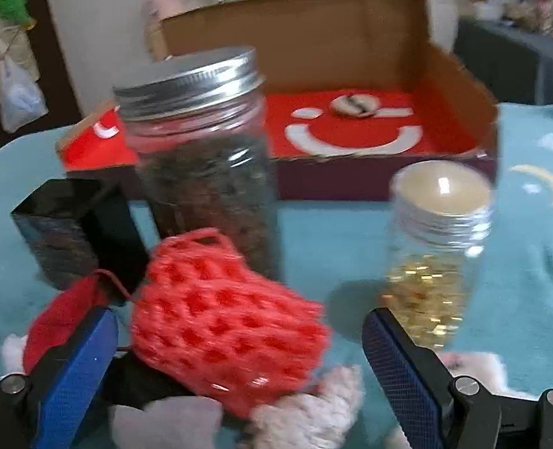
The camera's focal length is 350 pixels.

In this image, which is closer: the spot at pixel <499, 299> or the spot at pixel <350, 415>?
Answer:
spot at pixel <350, 415>
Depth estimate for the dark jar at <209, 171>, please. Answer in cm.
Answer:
12.2
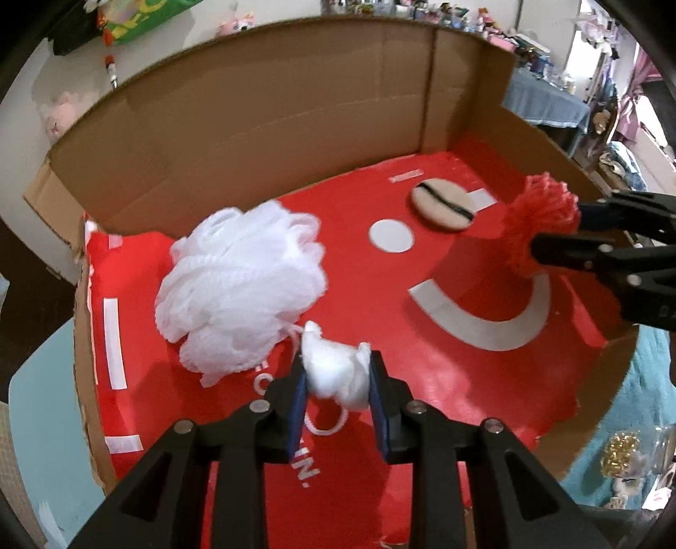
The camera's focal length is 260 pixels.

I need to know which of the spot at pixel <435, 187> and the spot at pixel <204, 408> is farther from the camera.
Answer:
spot at pixel <435, 187>
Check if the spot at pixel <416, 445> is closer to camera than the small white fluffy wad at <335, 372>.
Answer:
Yes
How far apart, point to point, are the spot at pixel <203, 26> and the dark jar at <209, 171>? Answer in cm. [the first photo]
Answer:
39.5
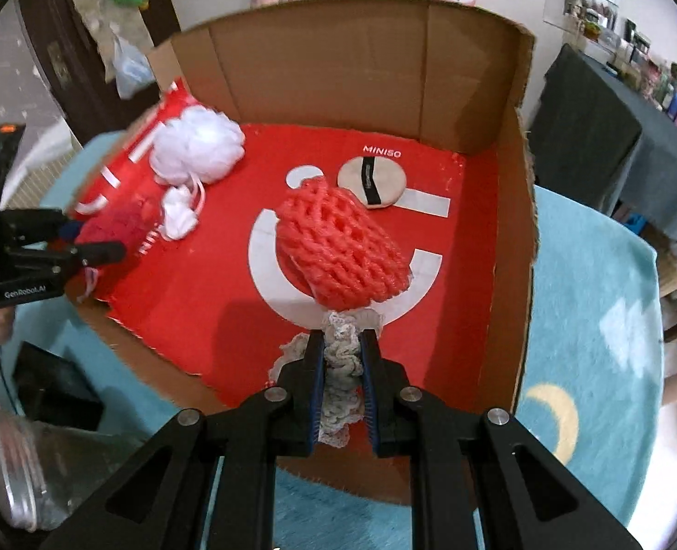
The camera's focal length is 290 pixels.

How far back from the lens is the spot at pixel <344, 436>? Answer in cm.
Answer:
11.4
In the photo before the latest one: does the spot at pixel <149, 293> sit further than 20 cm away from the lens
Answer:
No
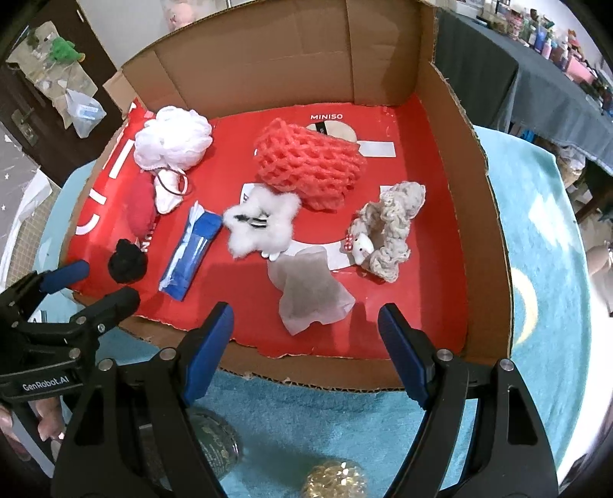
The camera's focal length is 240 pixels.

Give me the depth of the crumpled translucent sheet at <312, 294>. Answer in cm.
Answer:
14.0
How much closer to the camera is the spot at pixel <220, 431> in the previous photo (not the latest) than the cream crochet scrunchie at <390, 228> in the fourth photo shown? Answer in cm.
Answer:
6.8
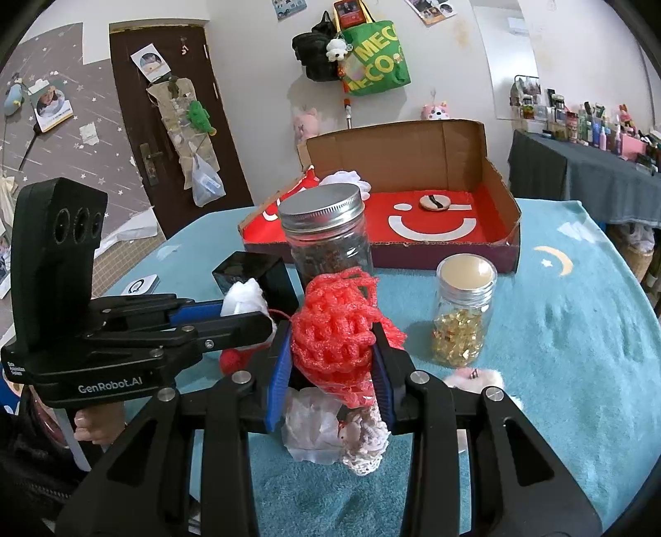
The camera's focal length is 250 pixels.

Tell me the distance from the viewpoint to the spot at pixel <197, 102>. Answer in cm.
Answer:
124.6
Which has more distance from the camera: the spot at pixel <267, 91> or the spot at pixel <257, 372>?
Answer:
spot at pixel <267, 91>
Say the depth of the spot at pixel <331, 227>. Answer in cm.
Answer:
15.1
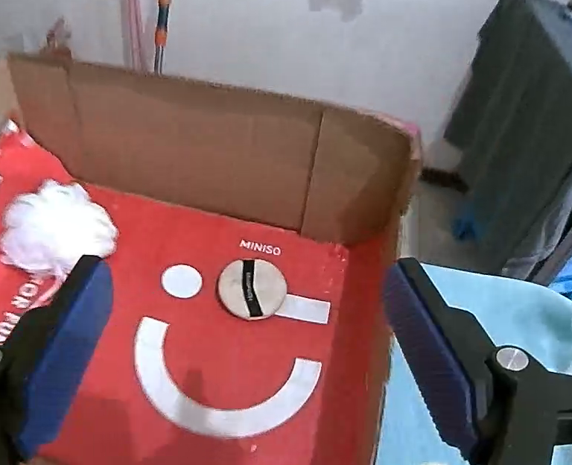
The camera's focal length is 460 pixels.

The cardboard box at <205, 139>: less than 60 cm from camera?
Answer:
Yes
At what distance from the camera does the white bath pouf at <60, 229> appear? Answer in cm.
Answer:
31.1
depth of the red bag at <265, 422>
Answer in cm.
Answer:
30.4
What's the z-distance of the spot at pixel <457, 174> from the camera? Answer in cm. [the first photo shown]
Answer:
12.4
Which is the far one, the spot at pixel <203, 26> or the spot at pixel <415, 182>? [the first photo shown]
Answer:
spot at pixel <203, 26>
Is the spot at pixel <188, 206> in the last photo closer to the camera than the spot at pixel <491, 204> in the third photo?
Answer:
No
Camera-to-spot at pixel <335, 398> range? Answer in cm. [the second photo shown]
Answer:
10.8
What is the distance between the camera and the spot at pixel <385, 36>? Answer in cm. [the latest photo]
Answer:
120.3
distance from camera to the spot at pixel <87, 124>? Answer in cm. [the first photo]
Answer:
30.8
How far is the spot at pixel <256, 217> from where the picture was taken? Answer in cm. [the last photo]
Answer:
41.0
